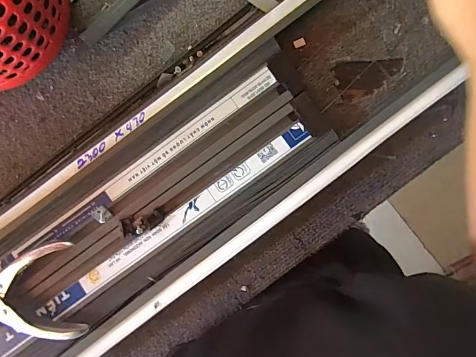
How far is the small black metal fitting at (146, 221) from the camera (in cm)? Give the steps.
Endpoints: (121, 229), (166, 216)
True span ≈ 4.9 cm
Span in pixels = √((166 − 121)² + (229 − 216)²) = 47 px
Focal length ≈ 330 px
Depth = focal length × true span / span in pixels = 330 × 4.9 / 47 = 34.4 cm
